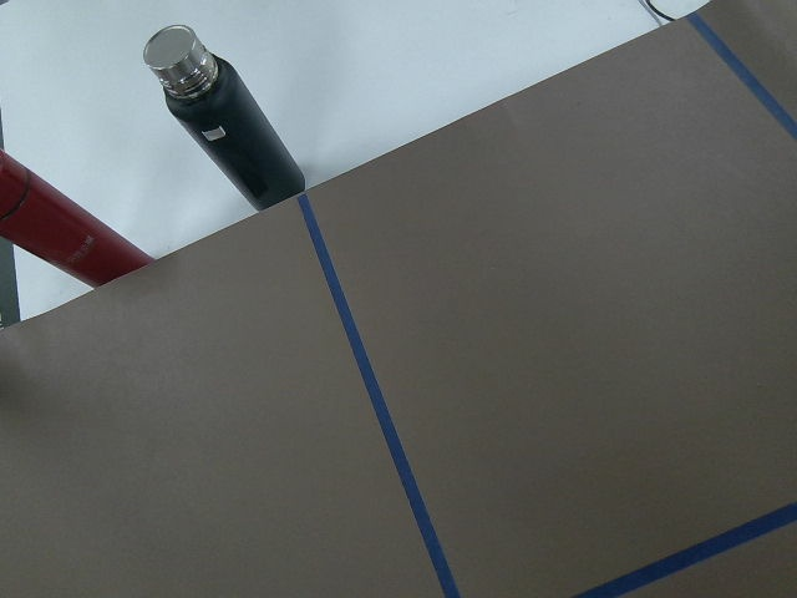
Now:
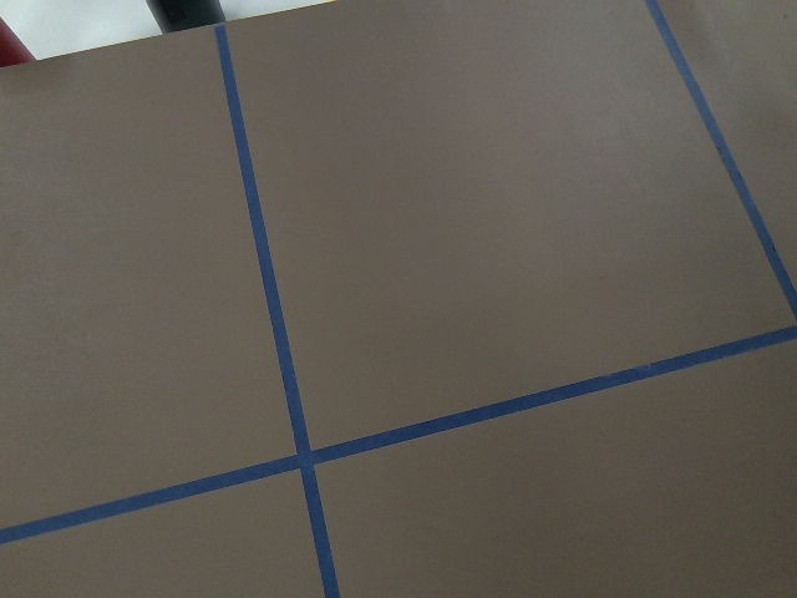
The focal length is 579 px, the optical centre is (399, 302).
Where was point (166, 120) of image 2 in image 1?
[269, 298]
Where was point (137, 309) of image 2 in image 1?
[274, 499]
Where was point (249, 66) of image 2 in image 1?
[336, 228]
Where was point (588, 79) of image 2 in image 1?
[688, 162]
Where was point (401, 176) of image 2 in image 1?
[509, 310]
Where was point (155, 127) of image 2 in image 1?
[260, 308]
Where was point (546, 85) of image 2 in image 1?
[643, 179]
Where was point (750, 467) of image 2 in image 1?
out of view
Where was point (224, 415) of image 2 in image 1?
out of view
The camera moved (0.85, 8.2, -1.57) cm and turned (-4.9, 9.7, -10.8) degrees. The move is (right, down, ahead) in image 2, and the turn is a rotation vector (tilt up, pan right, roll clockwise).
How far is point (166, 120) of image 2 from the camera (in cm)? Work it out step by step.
Same point in image 1: (269, 298)
Lens distortion: small
Without the rotation = (269, 298) rotated by (4.9, -9.7, 10.8) degrees = (168, 211)
Disparity in y = 211 - 120 = 91 px
Pixels from centre = 211 - 302 = -91 px
Depth = (focal length * move down - pixels from centre * move ahead) / disparity = (579 * 8.2 - (-91) * (-1.57)) / 91 = (4747.8 - 142.87) / 91 = 4604.93 / 91 = 50.6 cm
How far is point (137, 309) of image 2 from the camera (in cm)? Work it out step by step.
Same point in image 1: (274, 499)
Lens distortion: small
Without the rotation = (274, 499) rotated by (4.9, -9.7, 10.8) degrees = (139, 418)
Disparity in y = 418 - 309 = 109 px
Pixels from centre = 418 - 302 = 116 px
Depth = (focal length * move down - pixels from centre * move ahead) / disparity = (579 * 8.2 - 116 * (-1.57)) / 109 = (4747.8 - (-182.12)) / 109 = 4929.92 / 109 = 45.2 cm
